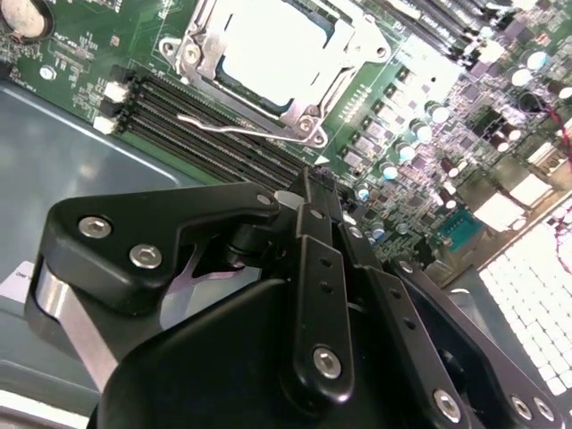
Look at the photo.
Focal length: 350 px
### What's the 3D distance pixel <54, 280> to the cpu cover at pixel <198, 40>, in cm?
About 14.3 cm

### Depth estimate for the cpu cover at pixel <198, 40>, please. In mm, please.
About 175 mm

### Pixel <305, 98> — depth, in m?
About 0.186 m

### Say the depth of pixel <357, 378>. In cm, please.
About 7.2 cm

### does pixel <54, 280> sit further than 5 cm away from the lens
Yes

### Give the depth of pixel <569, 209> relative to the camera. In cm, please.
About 17.6 cm

